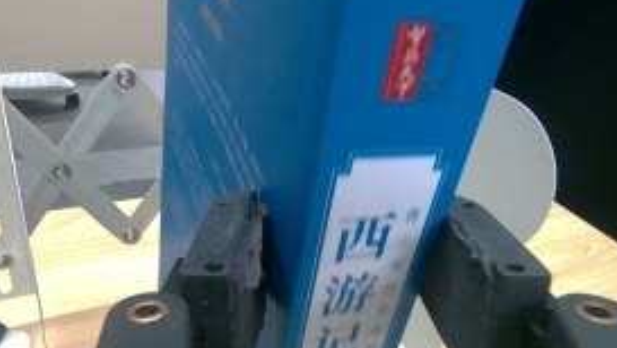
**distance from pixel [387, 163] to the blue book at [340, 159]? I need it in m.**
About 0.008 metres

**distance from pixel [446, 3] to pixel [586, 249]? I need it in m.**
About 0.461 metres

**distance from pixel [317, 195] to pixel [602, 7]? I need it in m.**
About 1.254 metres

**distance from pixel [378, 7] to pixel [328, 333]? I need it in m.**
About 0.057 metres

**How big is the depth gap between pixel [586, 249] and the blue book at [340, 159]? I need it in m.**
About 0.379 metres

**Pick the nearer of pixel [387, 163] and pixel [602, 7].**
Pixel [387, 163]

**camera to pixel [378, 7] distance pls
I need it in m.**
About 0.066 metres

